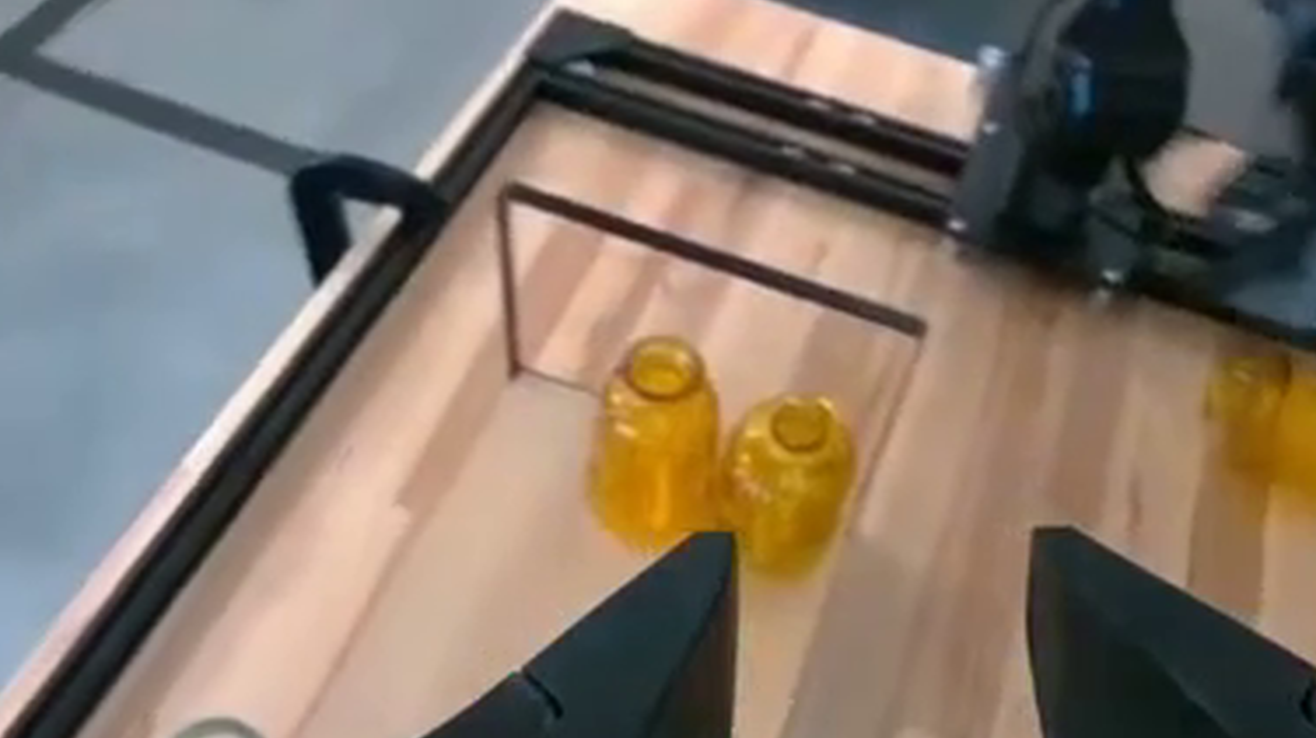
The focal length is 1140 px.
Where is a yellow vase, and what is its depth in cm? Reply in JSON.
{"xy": [652, 494], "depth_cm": 53.0}
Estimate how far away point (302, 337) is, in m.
0.649
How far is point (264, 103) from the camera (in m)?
1.975
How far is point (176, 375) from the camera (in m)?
1.618
